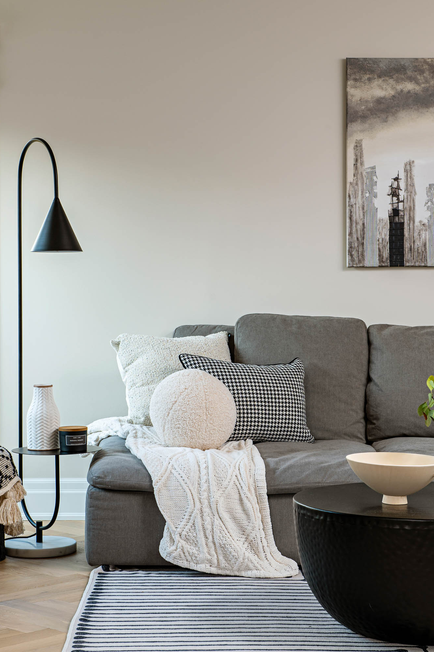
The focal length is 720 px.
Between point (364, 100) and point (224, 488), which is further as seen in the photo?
point (364, 100)

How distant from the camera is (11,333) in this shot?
3.68 meters

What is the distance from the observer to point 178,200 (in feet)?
12.1

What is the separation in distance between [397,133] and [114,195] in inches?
57.9

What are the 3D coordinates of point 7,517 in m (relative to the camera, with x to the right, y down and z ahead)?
(-0.81, 0.75, 2.79)

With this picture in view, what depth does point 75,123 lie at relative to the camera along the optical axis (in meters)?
3.68

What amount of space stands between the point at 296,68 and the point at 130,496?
2.33 m

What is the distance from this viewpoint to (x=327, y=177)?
3.71m

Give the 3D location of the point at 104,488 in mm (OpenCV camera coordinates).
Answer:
(-415, 602, 2656)

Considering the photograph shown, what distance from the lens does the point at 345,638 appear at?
198 centimetres

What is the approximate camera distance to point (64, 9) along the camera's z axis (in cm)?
369

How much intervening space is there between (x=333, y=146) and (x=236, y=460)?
186 cm

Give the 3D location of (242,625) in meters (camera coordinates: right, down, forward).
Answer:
(0.07, 0.88, 2.09)

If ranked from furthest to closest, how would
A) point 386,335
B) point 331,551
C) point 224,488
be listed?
point 386,335, point 224,488, point 331,551

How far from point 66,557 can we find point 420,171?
2506 millimetres

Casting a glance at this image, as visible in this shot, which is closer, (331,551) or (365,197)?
(331,551)

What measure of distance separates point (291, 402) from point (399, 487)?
117 centimetres

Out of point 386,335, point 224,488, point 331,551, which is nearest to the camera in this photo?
point 331,551

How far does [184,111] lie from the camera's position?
12.1 ft

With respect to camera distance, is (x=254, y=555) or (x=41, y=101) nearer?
(x=254, y=555)

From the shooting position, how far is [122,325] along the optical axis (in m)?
3.68

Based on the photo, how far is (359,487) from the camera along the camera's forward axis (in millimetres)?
2199

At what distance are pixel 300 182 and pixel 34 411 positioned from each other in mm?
1771
